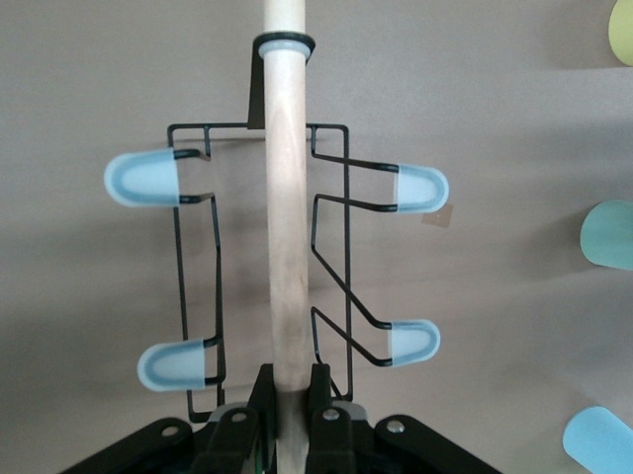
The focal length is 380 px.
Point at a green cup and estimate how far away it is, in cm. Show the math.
Pixel: (607, 226)
Edges: (606, 201), (606, 266)
Apparent span = 266 − 201 = 65 px
Actual span ≈ 6.9 cm
Distance from the camera = focal length × actual span / apparent span = 380 × 6.9 / 65 = 40.3 cm
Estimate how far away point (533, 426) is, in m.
0.463
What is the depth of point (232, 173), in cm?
33.6
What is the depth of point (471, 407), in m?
0.439
